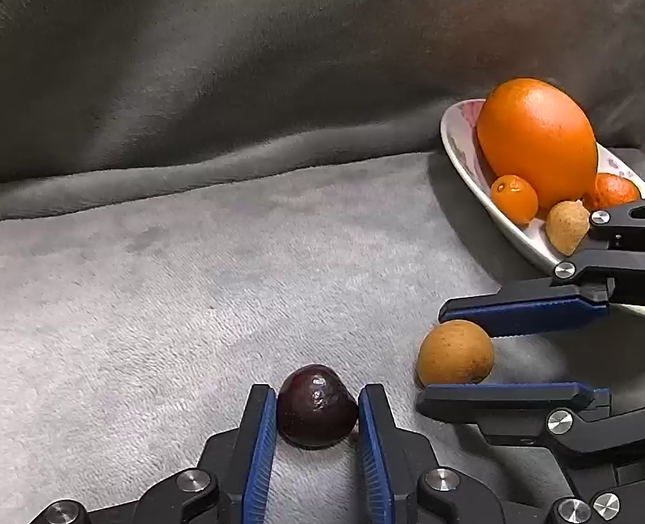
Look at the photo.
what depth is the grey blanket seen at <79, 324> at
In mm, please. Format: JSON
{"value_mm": 129}
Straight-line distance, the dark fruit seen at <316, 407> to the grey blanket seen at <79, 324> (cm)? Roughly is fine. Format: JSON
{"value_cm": 8}
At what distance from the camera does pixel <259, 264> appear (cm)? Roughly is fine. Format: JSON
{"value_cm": 16}
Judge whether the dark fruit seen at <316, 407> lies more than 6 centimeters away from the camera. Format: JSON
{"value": true}
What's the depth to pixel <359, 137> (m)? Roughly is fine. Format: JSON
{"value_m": 0.23}
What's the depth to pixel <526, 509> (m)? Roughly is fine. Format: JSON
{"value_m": 0.07}
